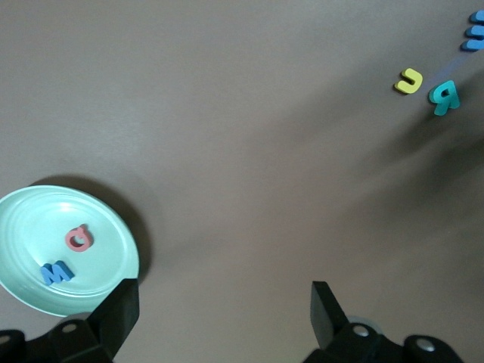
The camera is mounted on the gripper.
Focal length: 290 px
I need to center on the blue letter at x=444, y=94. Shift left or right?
right

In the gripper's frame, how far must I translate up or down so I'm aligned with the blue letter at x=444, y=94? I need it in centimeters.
15.1 up

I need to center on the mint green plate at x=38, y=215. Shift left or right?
left

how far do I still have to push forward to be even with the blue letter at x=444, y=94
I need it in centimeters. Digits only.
19.0

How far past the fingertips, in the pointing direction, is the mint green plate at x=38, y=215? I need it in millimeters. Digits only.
215

